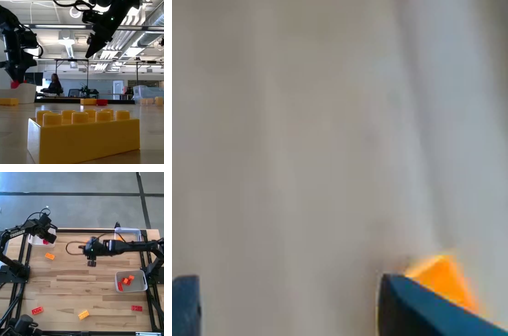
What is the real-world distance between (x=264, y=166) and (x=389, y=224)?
0.074 m

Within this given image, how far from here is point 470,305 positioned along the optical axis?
30.5 cm

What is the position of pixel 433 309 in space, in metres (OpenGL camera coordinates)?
(0.014, -0.021, -0.092)

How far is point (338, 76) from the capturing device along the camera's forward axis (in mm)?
335

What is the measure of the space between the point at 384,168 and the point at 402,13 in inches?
3.98

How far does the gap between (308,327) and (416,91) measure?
15.3 centimetres

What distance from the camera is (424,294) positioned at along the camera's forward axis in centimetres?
9.8

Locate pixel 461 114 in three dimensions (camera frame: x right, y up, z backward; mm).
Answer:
(69, 31, -367)

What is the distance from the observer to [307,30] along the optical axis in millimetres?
335

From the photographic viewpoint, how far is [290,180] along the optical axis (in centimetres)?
30.1

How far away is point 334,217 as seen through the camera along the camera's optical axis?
30.7 cm

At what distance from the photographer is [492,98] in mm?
383

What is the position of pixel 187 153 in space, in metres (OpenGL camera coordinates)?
(-0.074, 0.007, -0.280)

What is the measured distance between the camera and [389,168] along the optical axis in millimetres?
332

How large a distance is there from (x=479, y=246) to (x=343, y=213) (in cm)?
8.4

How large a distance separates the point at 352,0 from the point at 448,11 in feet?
0.219

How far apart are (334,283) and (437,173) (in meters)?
0.092

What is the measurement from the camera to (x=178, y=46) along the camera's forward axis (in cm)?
29.5
